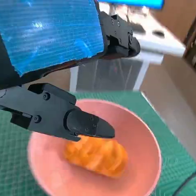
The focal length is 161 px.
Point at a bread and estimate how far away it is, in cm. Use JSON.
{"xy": [98, 154], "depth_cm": 25.5}
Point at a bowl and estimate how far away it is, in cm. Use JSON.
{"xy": [141, 134], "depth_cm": 28.6}
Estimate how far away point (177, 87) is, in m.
2.047
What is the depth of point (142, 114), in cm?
47.2
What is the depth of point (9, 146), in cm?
30.7
